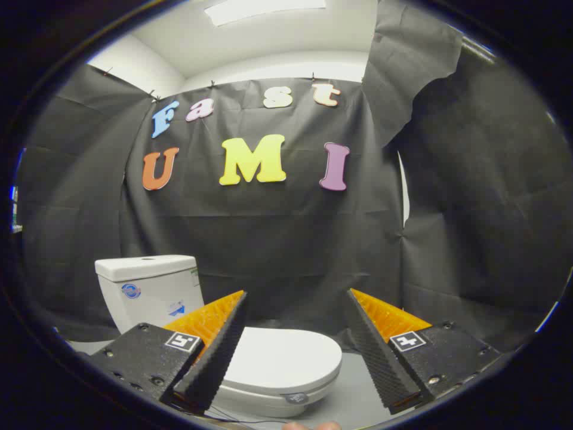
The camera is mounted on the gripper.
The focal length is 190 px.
> Which is nearest the camera out of the spot at pixel (427, 171) and the spot at pixel (262, 85)?
A. the spot at pixel (262, 85)
B. the spot at pixel (427, 171)
B
> Distance of the spot at pixel (302, 254) from the lens?
A. 49.2 cm
B. 106.9 cm
B
> Estimate the camera's range to the spot at pixel (345, 246).
A. 308.6 cm
B. 62.2 cm
C. 106.1 cm
D. 180.9 cm
C
> What's the camera's distance to the spot at pixel (151, 196)?
A. 106.6 cm
B. 73.6 cm
A
> What distance separates the spot at pixel (216, 270) from the camera?
A. 185.1 cm
B. 106.8 cm
B
> So how far away from us is the spot at pixel (223, 178) in this picture?
A. 199.1 cm
B. 56.1 cm
C. 105.7 cm
C
> How far is the spot at pixel (345, 246) located from the spot at pixel (223, 178)?
A. 83.3 cm
B. 180.2 cm
A
